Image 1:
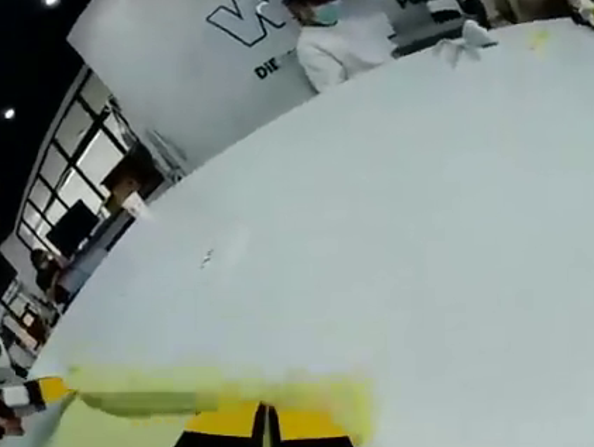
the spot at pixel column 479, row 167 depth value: 7 inches
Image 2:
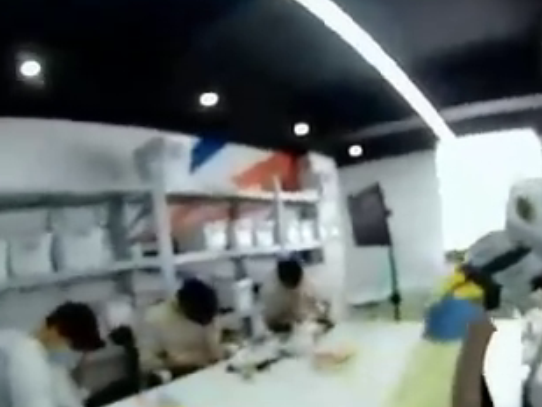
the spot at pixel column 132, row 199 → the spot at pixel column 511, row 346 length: 111 inches
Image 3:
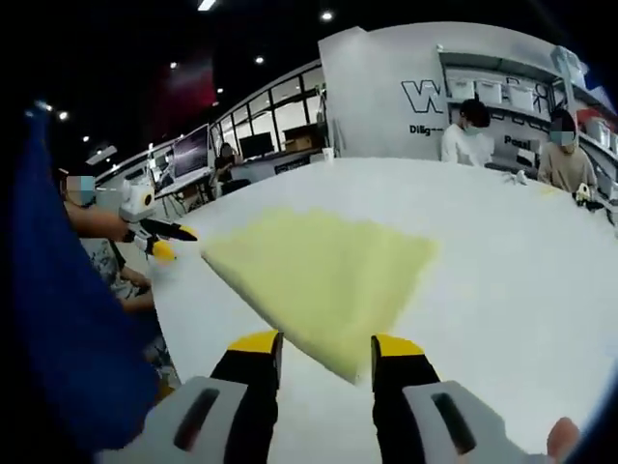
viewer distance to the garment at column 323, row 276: 10 inches
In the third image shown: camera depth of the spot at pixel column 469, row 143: 43 inches
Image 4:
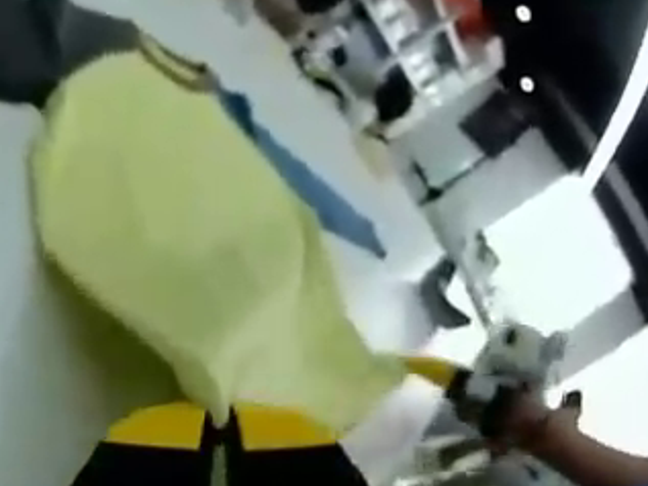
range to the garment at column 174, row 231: 11 inches
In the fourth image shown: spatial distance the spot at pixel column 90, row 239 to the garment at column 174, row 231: 3 inches
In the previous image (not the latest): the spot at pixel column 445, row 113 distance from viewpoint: 73 inches
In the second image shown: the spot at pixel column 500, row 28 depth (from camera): 119 inches
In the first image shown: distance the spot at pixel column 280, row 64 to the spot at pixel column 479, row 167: 98 inches
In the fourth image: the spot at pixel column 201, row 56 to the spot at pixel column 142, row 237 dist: 16 inches
